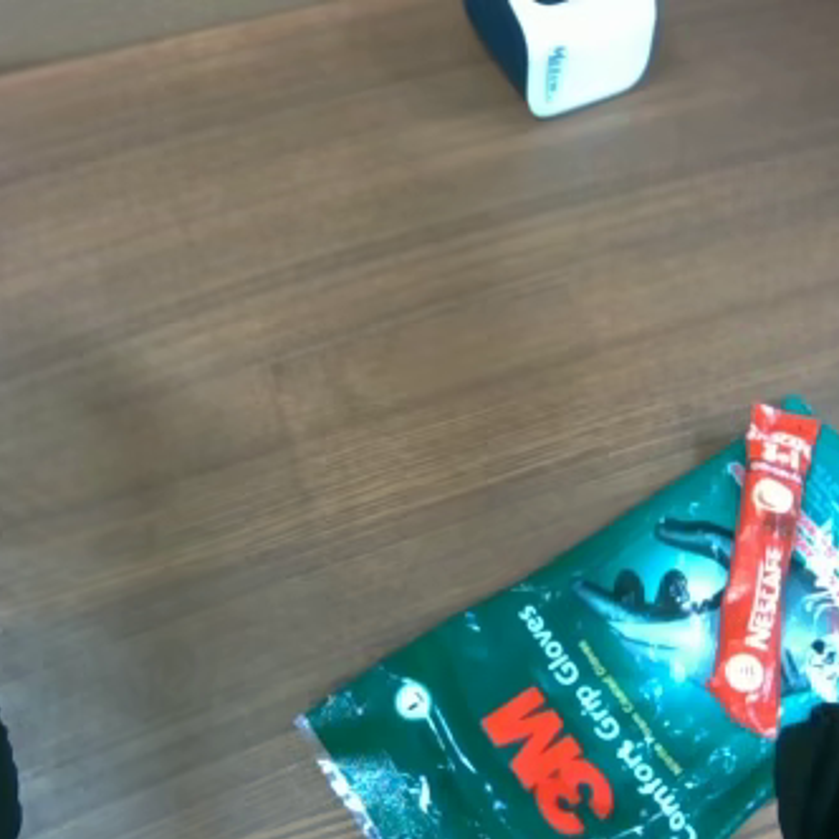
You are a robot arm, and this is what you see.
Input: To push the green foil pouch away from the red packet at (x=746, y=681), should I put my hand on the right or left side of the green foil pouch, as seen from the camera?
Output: right
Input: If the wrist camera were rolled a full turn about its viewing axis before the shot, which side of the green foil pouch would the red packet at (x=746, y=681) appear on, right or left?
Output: right
